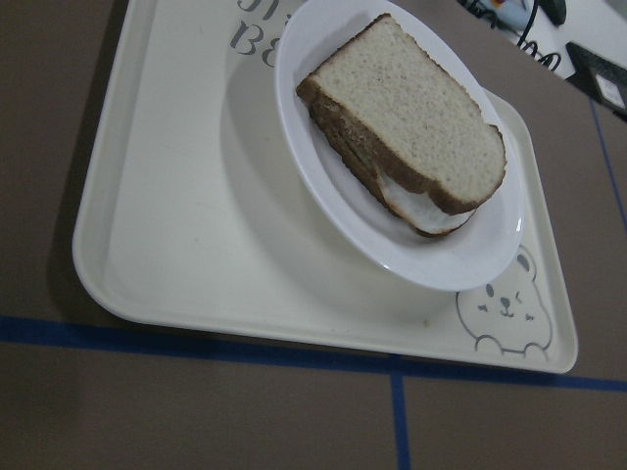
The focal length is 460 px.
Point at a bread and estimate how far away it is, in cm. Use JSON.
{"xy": [402, 108], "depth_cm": 28.3}
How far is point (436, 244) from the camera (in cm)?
30.4
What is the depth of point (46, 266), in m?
0.207
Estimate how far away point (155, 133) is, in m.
0.249
